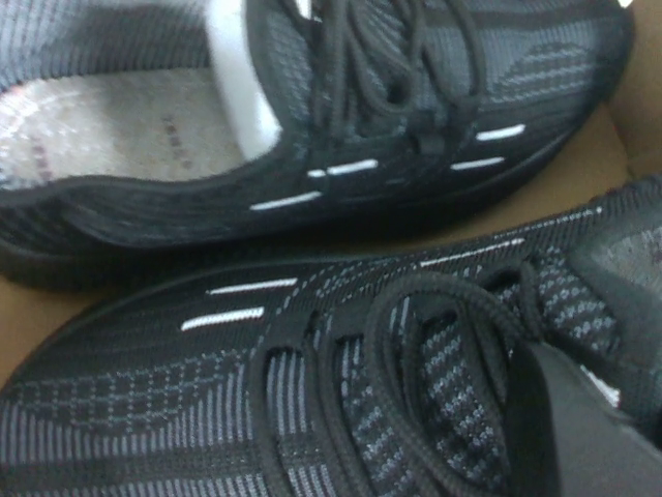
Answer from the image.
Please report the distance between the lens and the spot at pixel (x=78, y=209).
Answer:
about 17.6 centimeters
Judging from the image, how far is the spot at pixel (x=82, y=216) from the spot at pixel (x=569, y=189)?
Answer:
about 20.5 centimeters
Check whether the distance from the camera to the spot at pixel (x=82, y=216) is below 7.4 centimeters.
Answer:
no
